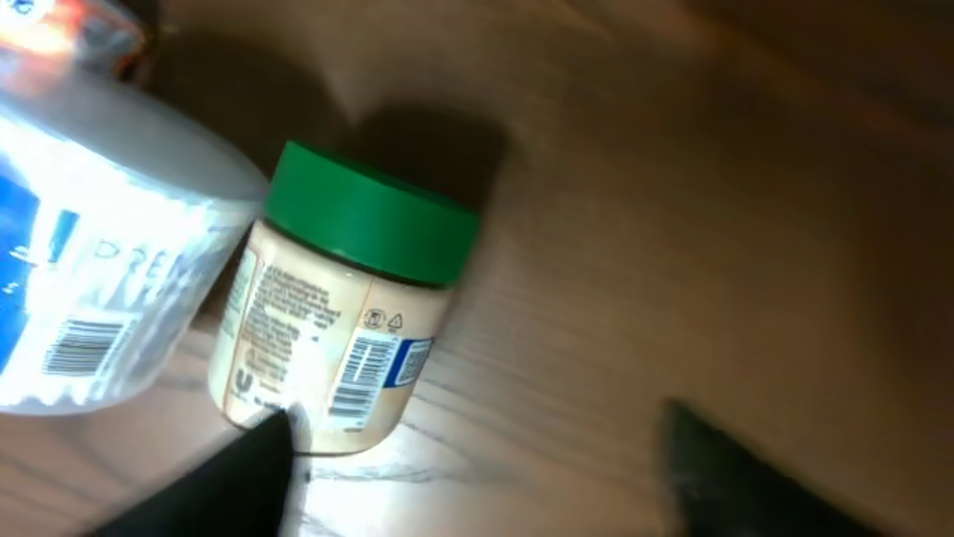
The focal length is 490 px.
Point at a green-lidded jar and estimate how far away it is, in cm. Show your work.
Pixel: (351, 322)
Edges: (238, 273), (430, 348)
Span in pixels = √((430 - 238)² + (348 - 273)²) = 206 px
True span ≈ 6.1 cm
Depth = focal length × true span / span in pixels = 490 × 6.1 / 206 = 14.5 cm
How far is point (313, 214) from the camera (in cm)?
13.2
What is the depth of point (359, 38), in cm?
18.1
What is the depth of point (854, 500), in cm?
21.2
